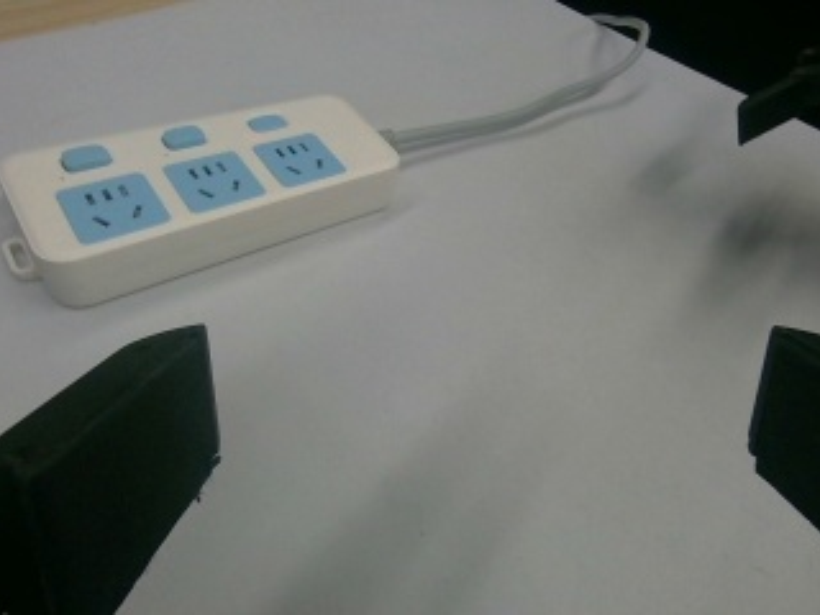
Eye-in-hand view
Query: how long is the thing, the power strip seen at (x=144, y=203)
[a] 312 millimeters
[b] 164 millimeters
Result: b
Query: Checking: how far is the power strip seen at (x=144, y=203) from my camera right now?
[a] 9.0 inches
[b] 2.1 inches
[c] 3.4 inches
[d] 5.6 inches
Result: a
